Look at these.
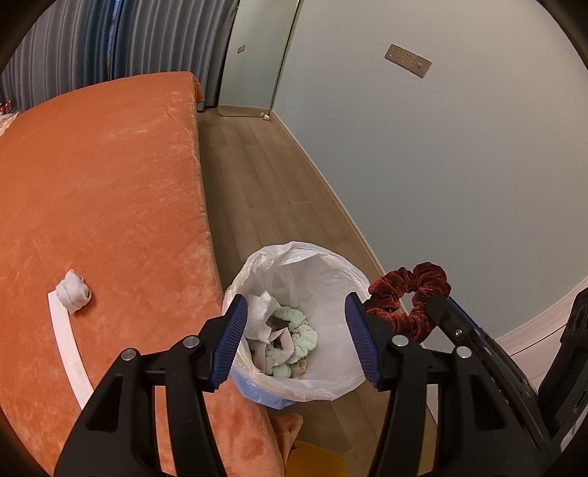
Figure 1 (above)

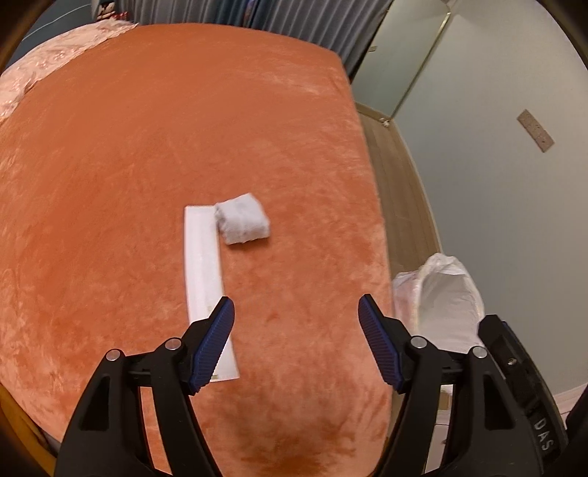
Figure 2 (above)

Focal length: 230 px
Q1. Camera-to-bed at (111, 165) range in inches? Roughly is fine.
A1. Around 10 inches

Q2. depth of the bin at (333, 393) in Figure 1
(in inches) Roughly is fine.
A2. Around 10 inches

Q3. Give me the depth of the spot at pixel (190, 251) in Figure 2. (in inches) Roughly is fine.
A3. Around 10 inches

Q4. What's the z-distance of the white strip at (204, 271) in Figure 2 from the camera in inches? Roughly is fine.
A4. Around 10 inches

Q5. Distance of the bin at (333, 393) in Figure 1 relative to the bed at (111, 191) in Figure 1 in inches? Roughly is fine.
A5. Around 22 inches

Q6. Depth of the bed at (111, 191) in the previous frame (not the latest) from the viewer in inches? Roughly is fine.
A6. Around 14 inches

